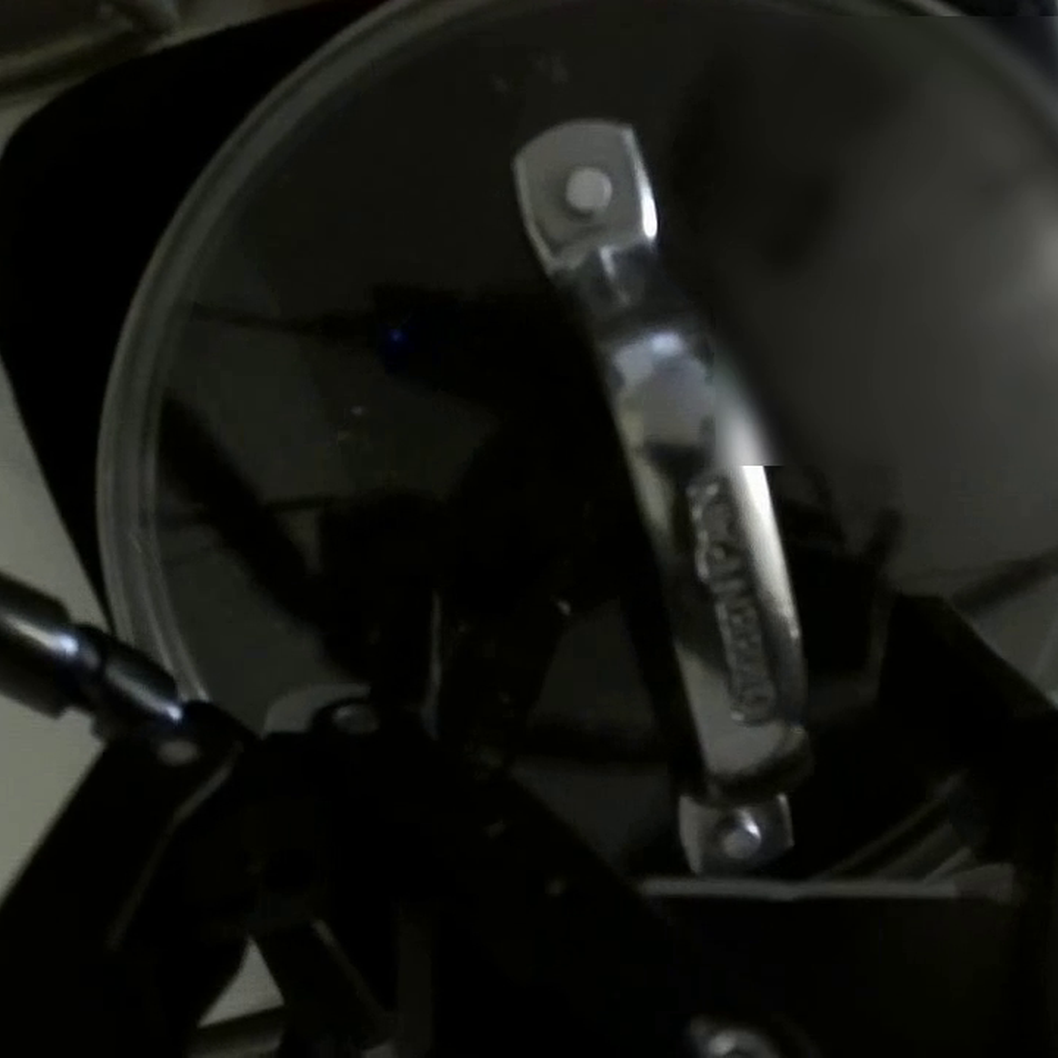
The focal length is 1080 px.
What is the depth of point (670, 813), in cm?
18.8
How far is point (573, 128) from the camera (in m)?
0.148
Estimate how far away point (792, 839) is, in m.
0.194
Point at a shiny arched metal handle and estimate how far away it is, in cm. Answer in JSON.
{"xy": [694, 435], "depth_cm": 13.2}
